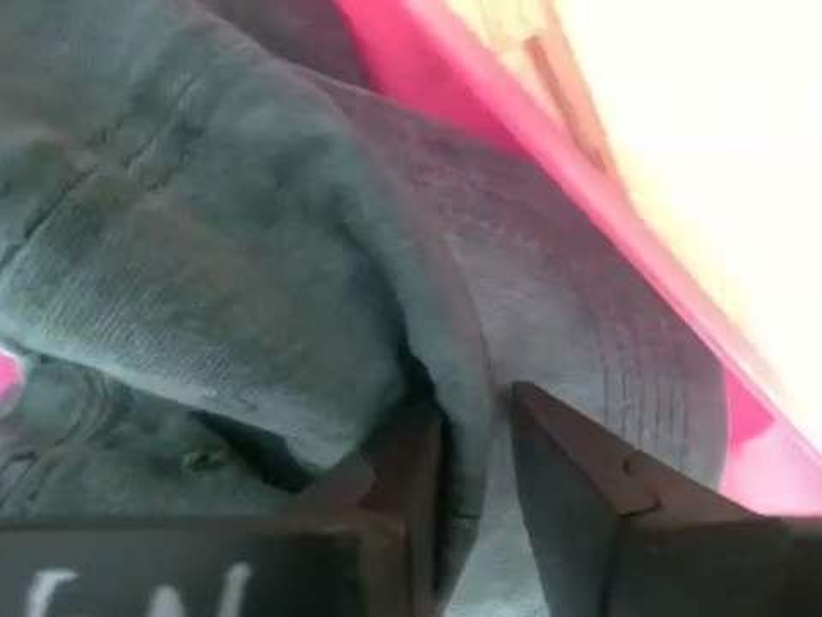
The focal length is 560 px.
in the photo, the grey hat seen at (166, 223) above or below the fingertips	Above.
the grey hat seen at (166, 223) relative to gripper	2.1in left, 1.5in up and 0.2in back.
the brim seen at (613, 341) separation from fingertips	1.9in.
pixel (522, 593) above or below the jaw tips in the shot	Below.
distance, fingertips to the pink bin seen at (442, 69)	3.8in.
